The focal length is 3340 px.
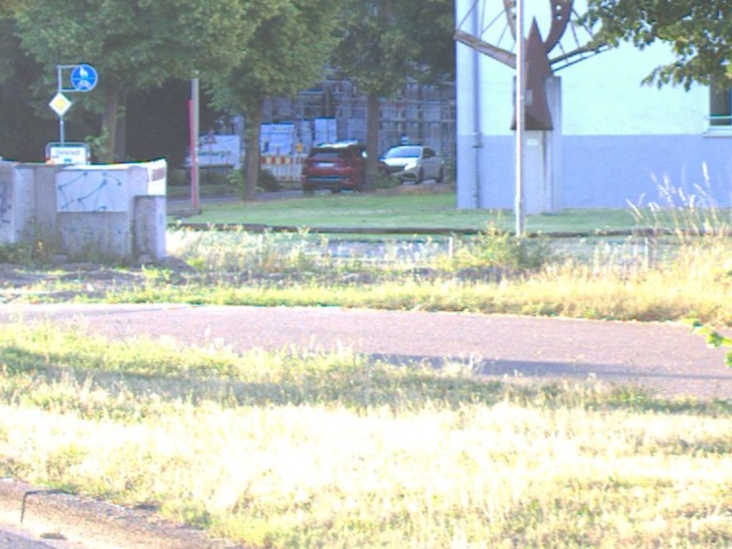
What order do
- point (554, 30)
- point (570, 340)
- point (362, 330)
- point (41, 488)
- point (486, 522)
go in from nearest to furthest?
point (486, 522) → point (41, 488) → point (570, 340) → point (362, 330) → point (554, 30)

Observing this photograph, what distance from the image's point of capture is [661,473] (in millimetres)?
13111

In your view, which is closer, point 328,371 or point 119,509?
point 119,509

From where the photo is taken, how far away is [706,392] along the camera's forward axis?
57.6 ft

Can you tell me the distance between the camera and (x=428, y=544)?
35.5ft

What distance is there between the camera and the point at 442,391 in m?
18.0

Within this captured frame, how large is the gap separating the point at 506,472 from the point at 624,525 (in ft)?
4.11

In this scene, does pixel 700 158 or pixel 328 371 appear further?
pixel 700 158

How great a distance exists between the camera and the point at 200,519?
1225 cm

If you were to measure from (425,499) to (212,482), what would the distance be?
922mm

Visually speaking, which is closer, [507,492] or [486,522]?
[486,522]

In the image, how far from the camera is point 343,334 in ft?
76.5

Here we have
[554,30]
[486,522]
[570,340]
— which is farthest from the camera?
[554,30]

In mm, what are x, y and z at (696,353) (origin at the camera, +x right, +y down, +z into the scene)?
(2057, 490, 20816)

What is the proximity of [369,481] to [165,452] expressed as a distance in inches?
65.1

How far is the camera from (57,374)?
756 inches

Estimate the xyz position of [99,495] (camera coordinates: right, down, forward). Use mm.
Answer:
(-1060, 877, 13347)

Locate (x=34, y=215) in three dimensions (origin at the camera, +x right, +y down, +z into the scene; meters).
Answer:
(-4.03, -0.70, 40.57)

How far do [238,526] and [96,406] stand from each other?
5.83 metres

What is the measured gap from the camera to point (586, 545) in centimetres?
1097

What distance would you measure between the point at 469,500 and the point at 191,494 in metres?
1.14

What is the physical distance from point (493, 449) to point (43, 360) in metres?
5.79

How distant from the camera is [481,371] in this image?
1931 centimetres
